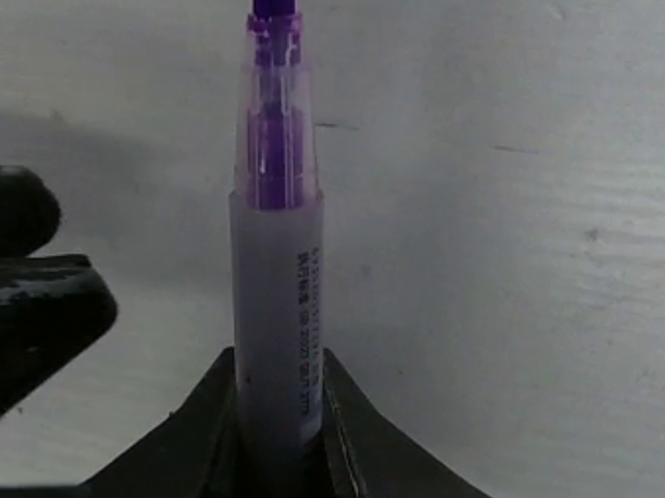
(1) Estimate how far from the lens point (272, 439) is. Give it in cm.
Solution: 9.7cm from the camera.
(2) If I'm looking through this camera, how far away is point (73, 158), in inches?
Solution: 5.7in, roughly.
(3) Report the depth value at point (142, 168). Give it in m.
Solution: Looks like 0.144m.
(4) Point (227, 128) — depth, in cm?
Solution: I'd say 13.9cm.
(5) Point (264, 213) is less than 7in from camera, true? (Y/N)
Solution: Y
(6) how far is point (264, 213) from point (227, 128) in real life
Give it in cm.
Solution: 5.8cm or so.
